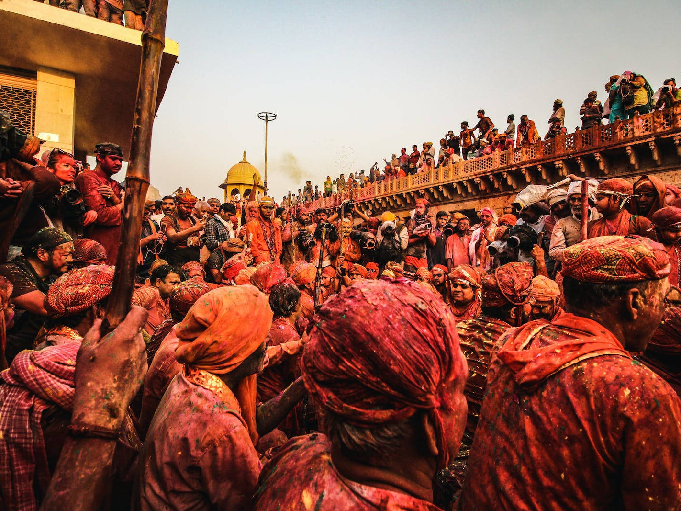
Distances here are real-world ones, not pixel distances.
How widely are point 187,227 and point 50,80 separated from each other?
171 inches

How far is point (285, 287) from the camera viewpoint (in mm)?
3860

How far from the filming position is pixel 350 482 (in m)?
1.13

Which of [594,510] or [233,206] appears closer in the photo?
[594,510]

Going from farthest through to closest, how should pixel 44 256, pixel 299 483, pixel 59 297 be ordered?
pixel 44 256 > pixel 59 297 > pixel 299 483

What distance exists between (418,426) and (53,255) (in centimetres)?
363

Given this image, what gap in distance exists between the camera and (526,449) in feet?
4.88

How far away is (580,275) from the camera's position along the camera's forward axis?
5.72 ft

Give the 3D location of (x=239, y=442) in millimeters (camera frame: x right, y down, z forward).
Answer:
(-385, 712, 1569)

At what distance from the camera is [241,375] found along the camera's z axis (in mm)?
1896

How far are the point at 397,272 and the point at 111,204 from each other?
196 inches

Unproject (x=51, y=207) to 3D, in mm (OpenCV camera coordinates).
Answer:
(-3358, -561, 4772)

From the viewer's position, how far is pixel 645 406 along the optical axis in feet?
4.37

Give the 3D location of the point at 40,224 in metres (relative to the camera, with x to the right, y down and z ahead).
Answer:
(-3.30, -0.34, 4.53)

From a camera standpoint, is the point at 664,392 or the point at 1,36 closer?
the point at 664,392

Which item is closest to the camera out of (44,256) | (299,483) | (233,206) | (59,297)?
(299,483)

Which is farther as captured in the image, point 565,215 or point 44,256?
point 565,215

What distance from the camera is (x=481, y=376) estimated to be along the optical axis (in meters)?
2.75

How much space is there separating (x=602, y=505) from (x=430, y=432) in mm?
818

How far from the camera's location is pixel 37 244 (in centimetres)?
354

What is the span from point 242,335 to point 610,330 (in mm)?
1552

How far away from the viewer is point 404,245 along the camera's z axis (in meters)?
9.82

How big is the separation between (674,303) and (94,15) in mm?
10715
